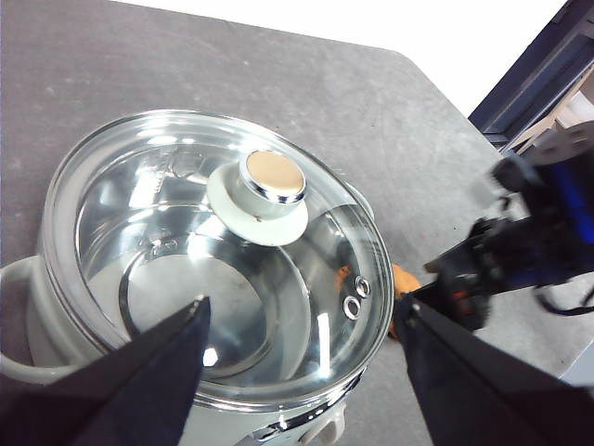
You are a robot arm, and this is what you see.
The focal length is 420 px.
If you cut out the lid and the pot side handle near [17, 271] and pasted them in a row reversing their left-to-right order, which would be leftmost, the lid or the pot side handle?
A: the pot side handle B: the lid
B
With the camera turning leftward, would whatever is at the centre of the current view leave the shot earlier or later than the pot side handle?
A: earlier B: later
A
For 'the gripper does not have the lid on its ___ side' to be inaccurate in the camera view, which word goes in the blank, left or right?
A: left B: right
A
Flicking between left and right images of a stereo camera here, which would appear to jump more: the lid or the pot side handle?
A: the lid B: the pot side handle
B
If a flash went off at the camera, which object would its light reach last, the lid or the pot side handle?
A: the lid B: the pot side handle
A
